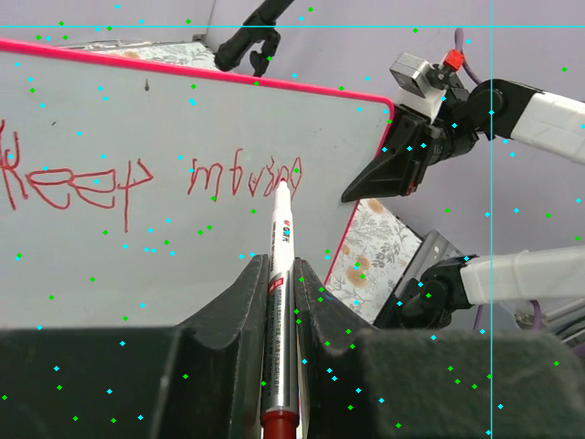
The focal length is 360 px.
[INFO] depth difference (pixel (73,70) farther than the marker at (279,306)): 10.0 centimeters
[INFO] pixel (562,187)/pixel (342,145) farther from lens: Pixel (562,187)
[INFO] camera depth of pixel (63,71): 21.0 centimeters
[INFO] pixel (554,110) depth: 37.6 centimeters
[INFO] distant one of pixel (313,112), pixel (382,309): Pixel (382,309)
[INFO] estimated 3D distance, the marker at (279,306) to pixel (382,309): 51.8 centimeters
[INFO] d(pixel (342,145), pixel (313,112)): 6.2 centimeters
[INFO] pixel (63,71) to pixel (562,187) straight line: 76.5 centimeters
